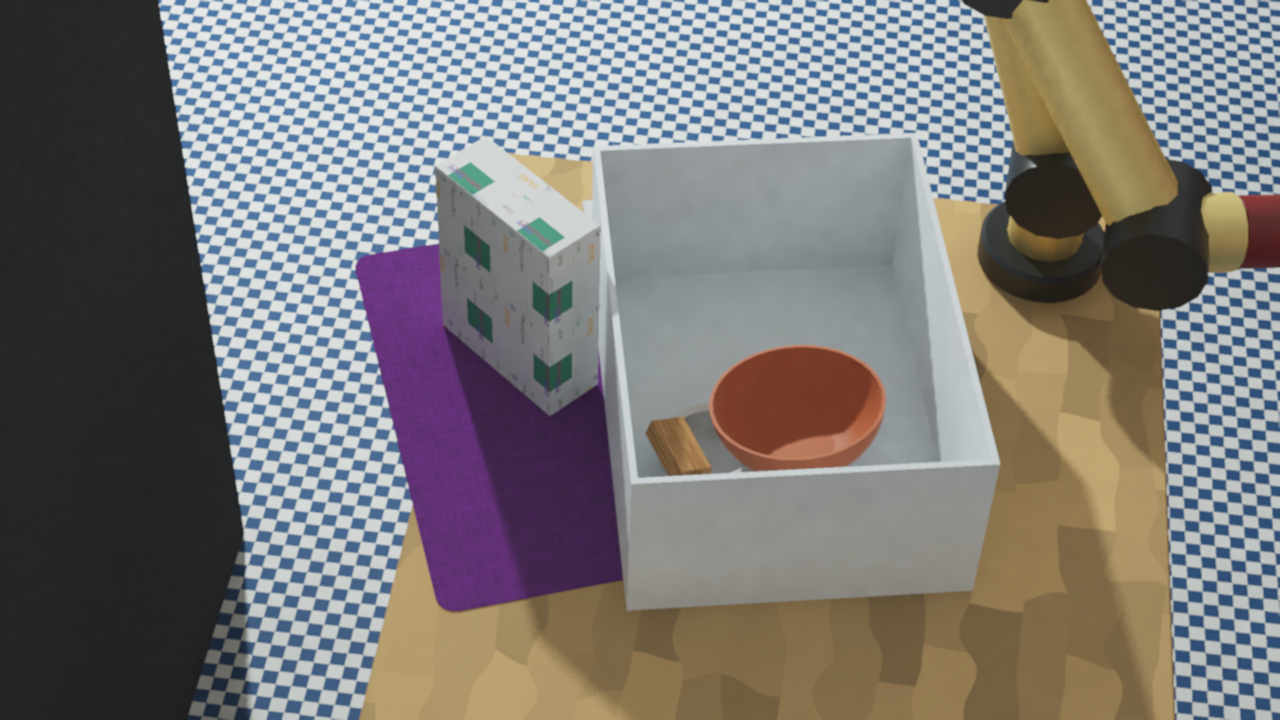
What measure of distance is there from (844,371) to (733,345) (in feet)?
0.48

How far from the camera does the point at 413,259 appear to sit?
225.6 cm

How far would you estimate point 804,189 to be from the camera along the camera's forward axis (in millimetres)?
2177

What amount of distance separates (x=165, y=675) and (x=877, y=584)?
3.205 ft

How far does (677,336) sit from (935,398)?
259 mm

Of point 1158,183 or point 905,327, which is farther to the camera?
point 905,327

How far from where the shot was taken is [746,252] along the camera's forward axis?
223.3 cm

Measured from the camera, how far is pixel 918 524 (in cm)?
192.6

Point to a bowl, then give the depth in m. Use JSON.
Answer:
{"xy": [798, 408], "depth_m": 2.092}

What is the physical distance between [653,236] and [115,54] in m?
0.53

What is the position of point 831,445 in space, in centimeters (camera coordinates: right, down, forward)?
(17.0, 7.6, 205.7)

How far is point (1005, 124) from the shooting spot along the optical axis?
11.398 feet

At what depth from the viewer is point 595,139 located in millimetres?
3428

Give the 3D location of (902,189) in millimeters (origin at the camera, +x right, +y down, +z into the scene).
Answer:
(248, -161, 2189)

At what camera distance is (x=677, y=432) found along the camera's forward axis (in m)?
2.05

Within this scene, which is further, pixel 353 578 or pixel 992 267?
pixel 353 578

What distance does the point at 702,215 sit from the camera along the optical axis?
2.19 metres

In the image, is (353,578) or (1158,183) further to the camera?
(353,578)
